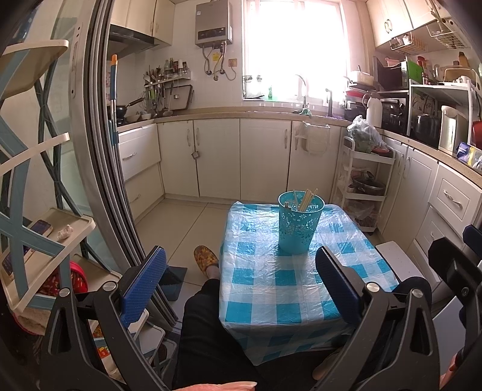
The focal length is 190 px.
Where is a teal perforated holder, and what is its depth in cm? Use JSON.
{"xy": [300, 223], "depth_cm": 46.5}
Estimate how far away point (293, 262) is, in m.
0.49
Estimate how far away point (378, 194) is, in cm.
101.7
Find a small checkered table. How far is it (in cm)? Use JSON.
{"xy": [289, 289], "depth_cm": 41.0}
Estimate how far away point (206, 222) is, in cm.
139.8
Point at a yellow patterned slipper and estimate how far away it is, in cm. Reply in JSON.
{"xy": [205, 256], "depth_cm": 94.0}
